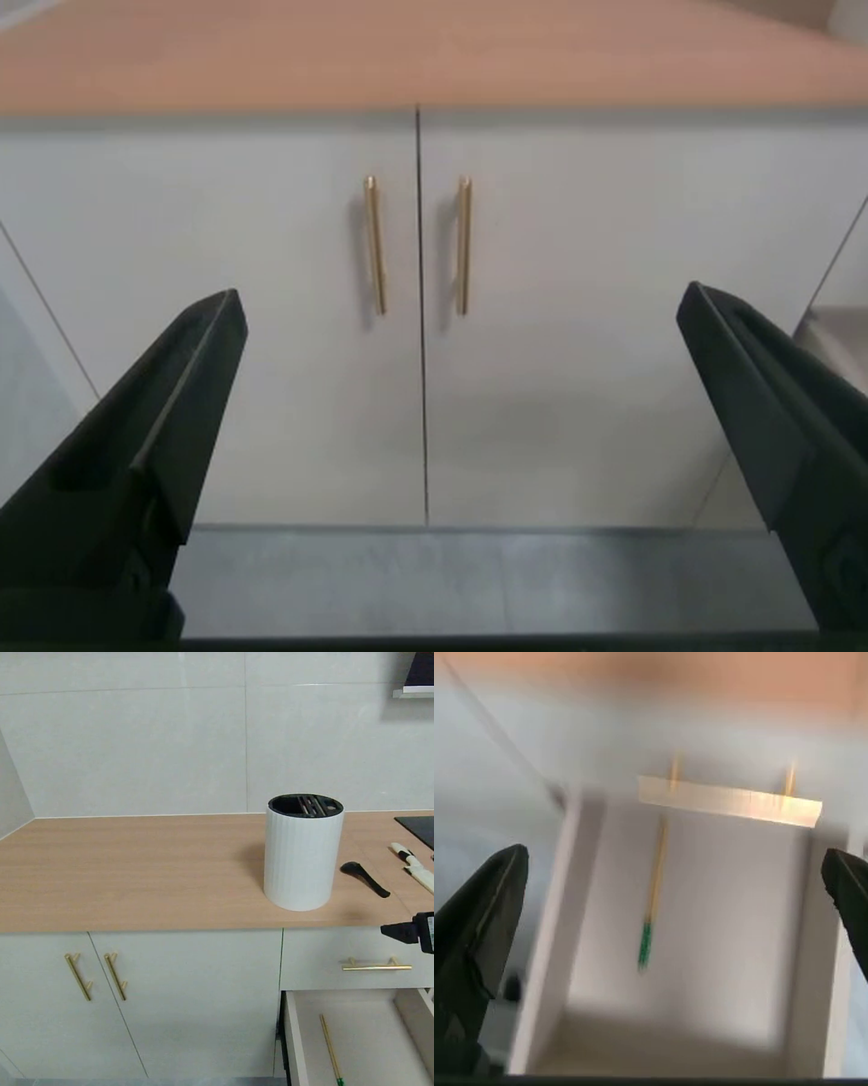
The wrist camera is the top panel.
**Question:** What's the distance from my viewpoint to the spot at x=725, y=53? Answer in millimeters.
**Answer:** Roughly 527 millimeters from the viewpoint.

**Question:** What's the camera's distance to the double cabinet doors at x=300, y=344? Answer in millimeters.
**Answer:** 635 millimeters.

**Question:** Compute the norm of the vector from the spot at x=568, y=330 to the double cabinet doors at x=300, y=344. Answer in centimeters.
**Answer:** It comes to 28.9 centimeters.

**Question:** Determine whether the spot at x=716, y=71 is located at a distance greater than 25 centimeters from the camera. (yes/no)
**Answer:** Yes.

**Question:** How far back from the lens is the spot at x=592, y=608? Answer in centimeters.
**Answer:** About 90.3 centimeters from the camera.

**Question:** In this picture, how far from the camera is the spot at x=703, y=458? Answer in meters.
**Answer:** 0.786 meters, roughly.

